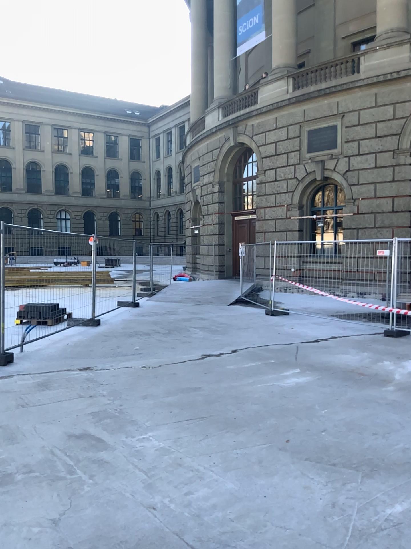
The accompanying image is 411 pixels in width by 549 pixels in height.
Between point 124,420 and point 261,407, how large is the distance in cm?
138

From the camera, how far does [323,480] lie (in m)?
3.11

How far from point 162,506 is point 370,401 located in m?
2.81

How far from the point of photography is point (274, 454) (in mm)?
3484

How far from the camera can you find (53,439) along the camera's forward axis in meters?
3.68

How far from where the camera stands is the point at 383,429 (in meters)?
4.00

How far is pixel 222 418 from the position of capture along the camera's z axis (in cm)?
424

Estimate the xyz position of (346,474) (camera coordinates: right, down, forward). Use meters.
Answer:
(1.01, 1.46, 3.20)

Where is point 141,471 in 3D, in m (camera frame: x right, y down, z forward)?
(-0.45, 1.43, 3.17)

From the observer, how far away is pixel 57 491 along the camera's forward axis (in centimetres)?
290

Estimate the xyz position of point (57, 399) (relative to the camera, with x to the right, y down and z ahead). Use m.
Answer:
(-1.53, 1.35, 4.66)

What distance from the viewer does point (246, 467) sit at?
129 inches

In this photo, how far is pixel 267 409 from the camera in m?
4.49

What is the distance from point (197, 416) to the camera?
14.1 feet
